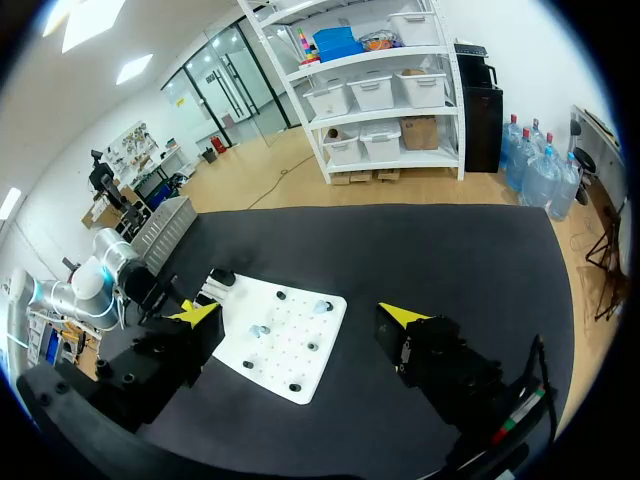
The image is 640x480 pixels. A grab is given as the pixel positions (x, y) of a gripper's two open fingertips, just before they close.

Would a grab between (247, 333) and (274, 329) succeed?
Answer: Yes

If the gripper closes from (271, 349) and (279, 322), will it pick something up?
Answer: No

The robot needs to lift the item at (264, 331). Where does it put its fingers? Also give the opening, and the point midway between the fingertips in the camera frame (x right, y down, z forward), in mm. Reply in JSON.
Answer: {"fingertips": [[245, 331], [277, 330]], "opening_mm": 58, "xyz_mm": [-69, 146, 287]}

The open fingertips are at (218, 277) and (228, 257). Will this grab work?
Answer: No

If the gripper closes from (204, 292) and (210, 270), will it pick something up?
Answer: No

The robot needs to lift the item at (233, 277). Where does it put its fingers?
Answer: [[217, 296], [232, 264]]

